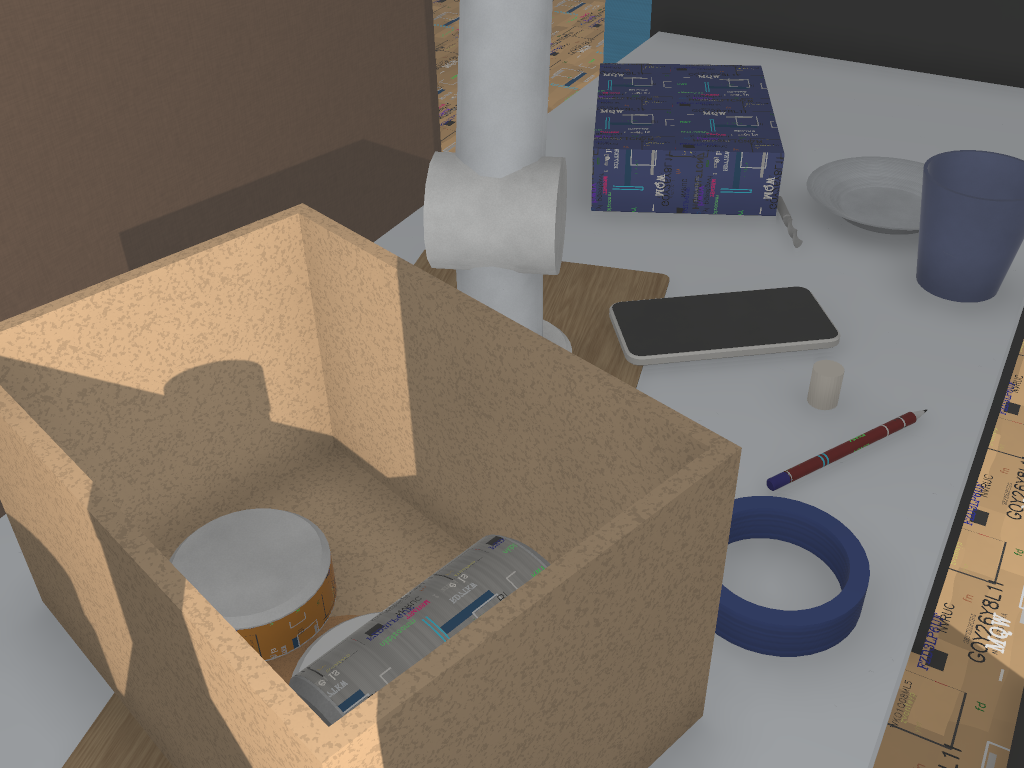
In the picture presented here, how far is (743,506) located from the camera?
0.60 m

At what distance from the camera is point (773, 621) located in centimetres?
53.2

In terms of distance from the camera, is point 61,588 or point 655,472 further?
point 61,588

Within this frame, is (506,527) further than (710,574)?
Yes

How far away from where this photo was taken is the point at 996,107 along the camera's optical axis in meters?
1.12

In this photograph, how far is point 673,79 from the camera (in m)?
1.04

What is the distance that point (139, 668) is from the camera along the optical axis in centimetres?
45.1

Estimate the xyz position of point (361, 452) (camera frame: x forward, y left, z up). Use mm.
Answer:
(652, 93, -42)

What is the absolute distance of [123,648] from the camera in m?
0.46

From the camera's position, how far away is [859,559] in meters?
0.56

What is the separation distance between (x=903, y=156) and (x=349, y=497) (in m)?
0.68

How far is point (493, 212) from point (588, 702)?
12.02 inches

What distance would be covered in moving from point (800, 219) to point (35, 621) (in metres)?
0.68

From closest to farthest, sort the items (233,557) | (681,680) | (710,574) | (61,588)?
(710,574) → (681,680) → (61,588) → (233,557)

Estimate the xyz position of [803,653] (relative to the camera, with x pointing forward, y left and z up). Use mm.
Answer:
(543, -150, -139)

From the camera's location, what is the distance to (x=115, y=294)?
522mm

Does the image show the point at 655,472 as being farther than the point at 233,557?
No

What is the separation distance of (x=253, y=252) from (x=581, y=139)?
1.881ft

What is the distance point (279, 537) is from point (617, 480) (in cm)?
19.6

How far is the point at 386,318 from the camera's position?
1.830ft

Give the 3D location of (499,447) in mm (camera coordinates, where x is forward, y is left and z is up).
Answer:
(529, 6, -32)

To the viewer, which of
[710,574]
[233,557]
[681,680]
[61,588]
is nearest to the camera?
[710,574]

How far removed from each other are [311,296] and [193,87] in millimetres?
650
